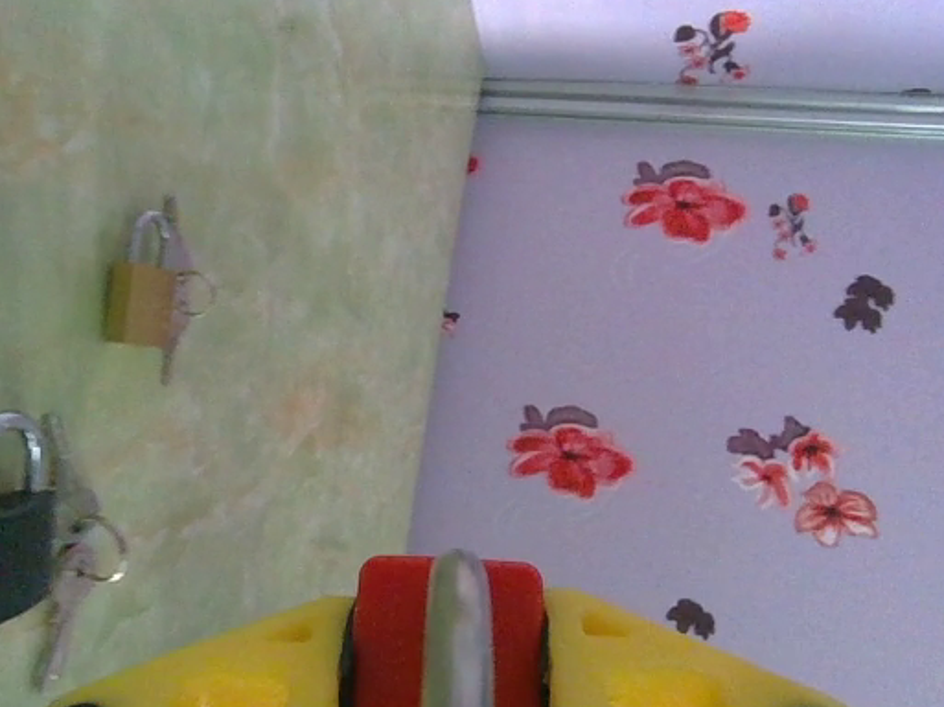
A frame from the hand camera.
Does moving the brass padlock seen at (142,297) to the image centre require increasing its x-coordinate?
yes
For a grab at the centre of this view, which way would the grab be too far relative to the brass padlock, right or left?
right
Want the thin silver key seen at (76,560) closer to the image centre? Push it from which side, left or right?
left
